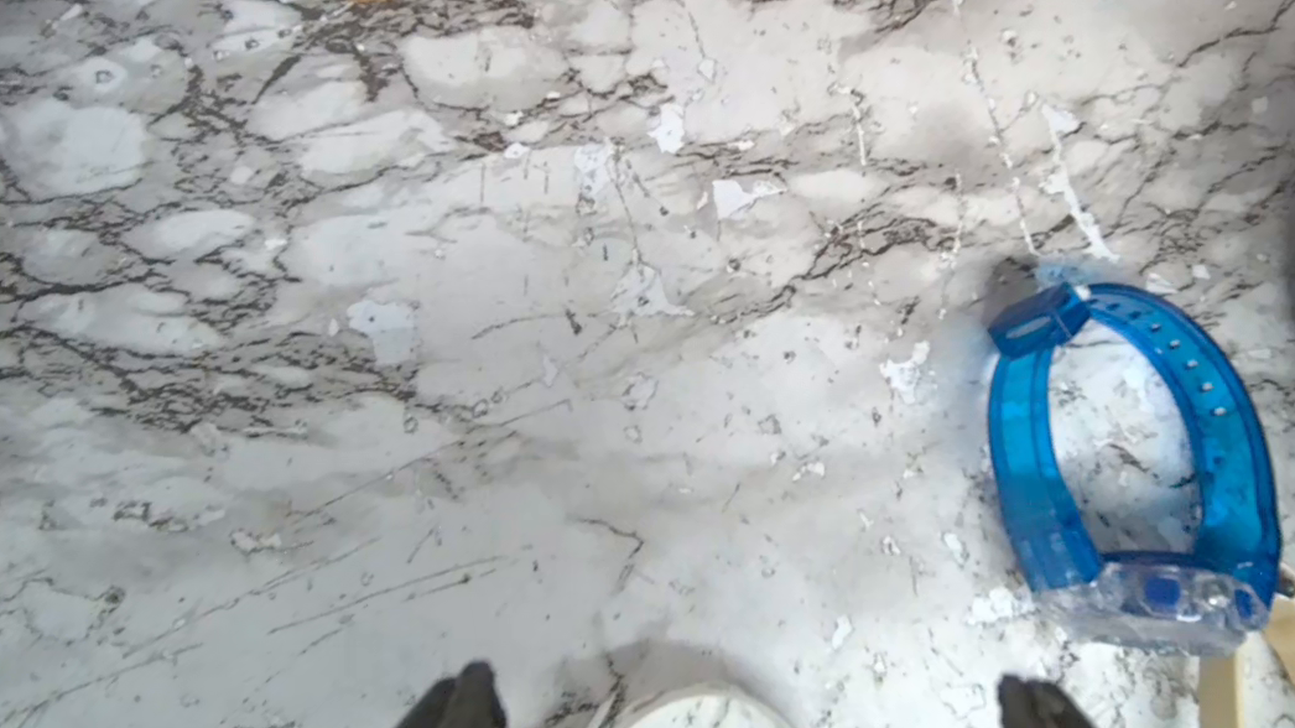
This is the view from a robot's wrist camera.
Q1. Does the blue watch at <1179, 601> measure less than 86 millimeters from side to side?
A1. Yes

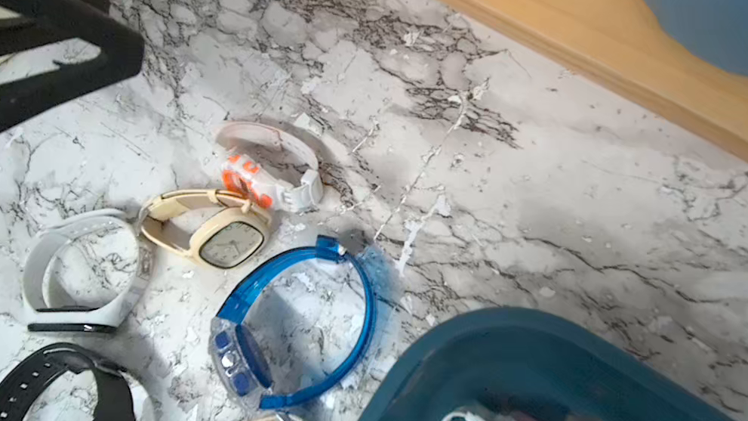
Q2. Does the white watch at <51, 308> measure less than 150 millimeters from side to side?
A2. Yes

